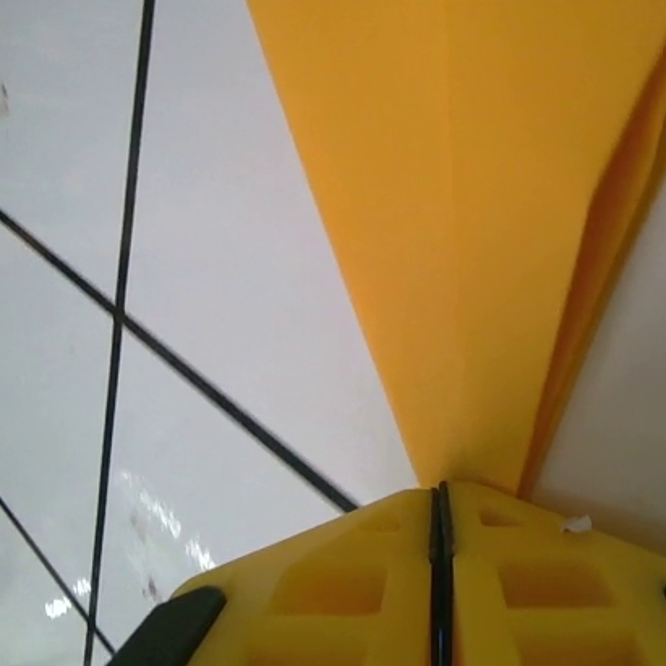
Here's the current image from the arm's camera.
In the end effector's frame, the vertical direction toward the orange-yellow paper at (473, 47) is up.
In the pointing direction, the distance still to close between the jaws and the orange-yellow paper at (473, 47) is 1.8 centimetres.
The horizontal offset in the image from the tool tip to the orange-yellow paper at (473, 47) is 0.4 centimetres to the right.
